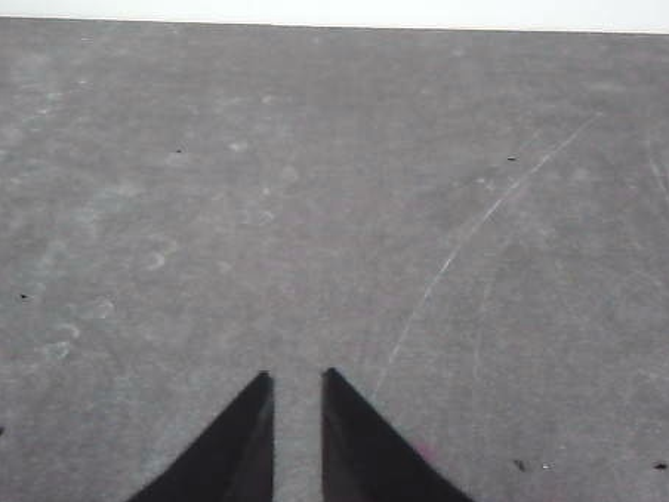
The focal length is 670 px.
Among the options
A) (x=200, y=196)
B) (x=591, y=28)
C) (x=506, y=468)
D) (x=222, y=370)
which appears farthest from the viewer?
(x=591, y=28)

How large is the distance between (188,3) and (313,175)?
0.330 m

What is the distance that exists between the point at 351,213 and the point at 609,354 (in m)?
0.158

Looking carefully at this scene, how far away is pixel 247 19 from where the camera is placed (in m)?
0.671

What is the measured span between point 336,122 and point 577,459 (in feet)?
1.022

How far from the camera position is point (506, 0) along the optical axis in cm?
66.6

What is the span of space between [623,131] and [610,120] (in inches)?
0.74

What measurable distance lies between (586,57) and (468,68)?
124 mm

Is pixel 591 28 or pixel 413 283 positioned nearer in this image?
pixel 413 283

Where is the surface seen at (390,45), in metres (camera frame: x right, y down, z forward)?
(0.055, -0.203, 0.658)

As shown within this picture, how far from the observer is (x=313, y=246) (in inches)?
14.49

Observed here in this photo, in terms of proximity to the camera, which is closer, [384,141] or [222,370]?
[222,370]

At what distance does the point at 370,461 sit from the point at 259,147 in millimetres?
390

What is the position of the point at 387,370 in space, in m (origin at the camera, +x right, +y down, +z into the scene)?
(0.023, 0.052, 0.294)

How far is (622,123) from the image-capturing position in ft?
1.726

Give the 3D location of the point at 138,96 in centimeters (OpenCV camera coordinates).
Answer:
(-15.6, -12.3, 52.1)

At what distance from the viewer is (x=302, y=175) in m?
0.433

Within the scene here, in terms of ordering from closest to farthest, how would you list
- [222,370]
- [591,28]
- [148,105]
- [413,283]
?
[222,370] → [413,283] → [148,105] → [591,28]

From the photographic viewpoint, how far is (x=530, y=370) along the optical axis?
0.300 m

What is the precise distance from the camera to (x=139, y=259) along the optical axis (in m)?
0.348

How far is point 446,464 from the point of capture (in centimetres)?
25.6

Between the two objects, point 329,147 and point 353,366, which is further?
point 329,147

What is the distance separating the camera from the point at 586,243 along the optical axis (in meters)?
0.387
